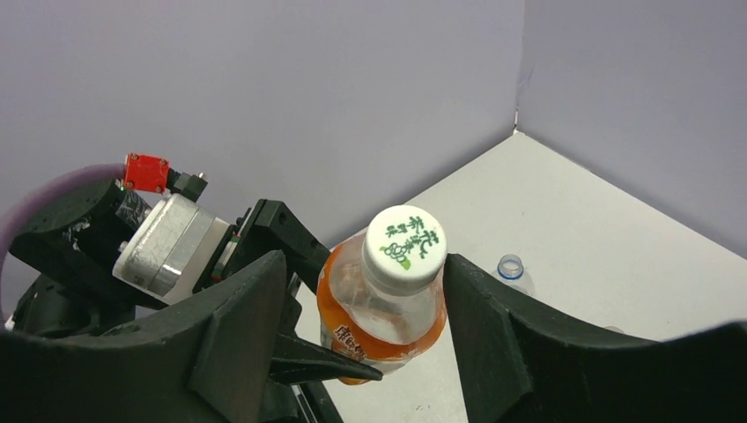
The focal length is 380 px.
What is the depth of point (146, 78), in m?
0.473
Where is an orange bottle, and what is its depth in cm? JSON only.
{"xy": [380, 291], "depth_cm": 13.9}
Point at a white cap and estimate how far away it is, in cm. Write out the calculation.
Position in the image: (403, 255)
Edge pixels: (393, 295), (415, 207)
Size in pixels = √((415 - 393)² + (295 - 207)²) = 91 px
Physical size ≈ 3.2 cm
Depth = focal length × physical size / size in pixels = 380 × 3.2 / 91 = 13.4 cm
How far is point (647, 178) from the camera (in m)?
0.726
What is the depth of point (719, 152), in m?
0.595
